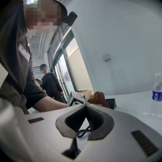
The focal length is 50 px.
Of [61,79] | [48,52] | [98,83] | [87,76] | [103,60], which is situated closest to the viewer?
[103,60]

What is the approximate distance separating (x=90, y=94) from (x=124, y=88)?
1.625 feet

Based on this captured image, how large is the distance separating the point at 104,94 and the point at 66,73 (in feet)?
5.574

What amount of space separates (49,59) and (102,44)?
171.60 inches

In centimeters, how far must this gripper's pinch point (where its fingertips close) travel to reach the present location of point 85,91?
78.4

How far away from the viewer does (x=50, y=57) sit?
10.351ft

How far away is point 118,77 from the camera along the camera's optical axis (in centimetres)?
52.8

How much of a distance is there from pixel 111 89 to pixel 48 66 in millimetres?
4393

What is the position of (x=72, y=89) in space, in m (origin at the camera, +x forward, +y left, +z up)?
(1.918, 0.329, -0.353)

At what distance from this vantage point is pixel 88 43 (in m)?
0.693

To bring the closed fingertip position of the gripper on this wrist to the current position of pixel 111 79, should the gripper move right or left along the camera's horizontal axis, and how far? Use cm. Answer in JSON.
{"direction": "right", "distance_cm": 43.3}

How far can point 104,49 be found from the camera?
0.568 m

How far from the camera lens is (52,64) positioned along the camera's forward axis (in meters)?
2.601

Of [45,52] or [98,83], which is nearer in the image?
[98,83]

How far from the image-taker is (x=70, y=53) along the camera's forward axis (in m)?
1.569

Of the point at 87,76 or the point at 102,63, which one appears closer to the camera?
the point at 102,63

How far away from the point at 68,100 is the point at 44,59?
16.905 ft

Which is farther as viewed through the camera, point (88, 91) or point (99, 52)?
point (88, 91)

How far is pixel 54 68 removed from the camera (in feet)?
9.122

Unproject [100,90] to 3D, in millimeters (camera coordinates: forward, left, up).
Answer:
(747, -328, -157)

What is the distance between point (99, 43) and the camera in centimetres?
58.1

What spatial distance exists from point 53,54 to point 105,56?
348.1 centimetres

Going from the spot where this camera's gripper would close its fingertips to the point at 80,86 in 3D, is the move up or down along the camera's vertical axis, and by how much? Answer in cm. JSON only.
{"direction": "down", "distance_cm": 12.4}

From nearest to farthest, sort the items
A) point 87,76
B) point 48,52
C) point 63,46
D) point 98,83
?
point 98,83 → point 87,76 → point 63,46 → point 48,52

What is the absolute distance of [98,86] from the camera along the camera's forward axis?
0.765 meters

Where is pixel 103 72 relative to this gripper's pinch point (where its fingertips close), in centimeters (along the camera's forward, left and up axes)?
(55.6, -33.1, 17.4)

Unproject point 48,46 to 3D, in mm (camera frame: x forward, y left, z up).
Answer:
(3051, 2678, 2765)
